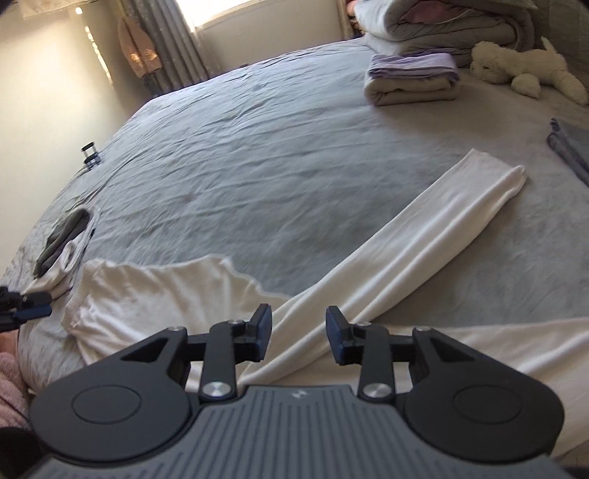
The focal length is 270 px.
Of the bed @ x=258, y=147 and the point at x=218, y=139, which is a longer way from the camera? The point at x=218, y=139
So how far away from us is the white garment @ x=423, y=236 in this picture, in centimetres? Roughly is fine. 24 centimetres
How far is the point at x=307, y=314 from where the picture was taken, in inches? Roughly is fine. 9 inches
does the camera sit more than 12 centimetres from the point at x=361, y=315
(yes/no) Yes
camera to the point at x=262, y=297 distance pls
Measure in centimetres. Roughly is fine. 25 centimetres
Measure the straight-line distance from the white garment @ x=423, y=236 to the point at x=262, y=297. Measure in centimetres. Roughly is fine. 16 centimetres
